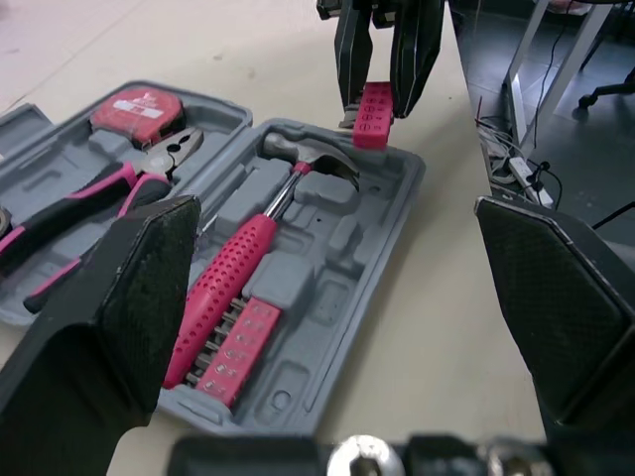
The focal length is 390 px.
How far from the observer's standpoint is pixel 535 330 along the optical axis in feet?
0.244

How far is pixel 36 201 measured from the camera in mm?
239

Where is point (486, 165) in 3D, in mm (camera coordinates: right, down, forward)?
(132, -57, 302)

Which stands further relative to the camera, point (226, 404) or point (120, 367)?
point (226, 404)

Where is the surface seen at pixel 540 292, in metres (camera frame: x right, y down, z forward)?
(0.042, 0.010, 0.072)

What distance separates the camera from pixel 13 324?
18.4 cm

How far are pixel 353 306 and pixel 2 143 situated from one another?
0.801 ft

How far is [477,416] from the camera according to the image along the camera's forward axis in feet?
0.564

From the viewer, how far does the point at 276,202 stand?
229 millimetres

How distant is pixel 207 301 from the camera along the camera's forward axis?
0.181 meters

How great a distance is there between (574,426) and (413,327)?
14.0 centimetres

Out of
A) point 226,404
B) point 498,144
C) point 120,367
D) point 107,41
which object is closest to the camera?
point 120,367

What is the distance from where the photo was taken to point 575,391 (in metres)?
0.064

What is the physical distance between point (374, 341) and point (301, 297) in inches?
1.81

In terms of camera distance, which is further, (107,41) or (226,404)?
(107,41)

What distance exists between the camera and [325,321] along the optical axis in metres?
0.193

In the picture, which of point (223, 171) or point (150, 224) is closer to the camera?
point (150, 224)

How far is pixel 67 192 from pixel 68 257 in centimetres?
5.9

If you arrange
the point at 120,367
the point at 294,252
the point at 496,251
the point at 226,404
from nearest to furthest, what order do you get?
the point at 120,367 < the point at 496,251 < the point at 226,404 < the point at 294,252

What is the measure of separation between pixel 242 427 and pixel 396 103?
161mm

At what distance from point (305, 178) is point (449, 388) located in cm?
14.0

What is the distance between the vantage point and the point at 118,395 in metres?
0.063

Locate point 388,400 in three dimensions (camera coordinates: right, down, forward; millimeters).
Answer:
(32, 74, 178)
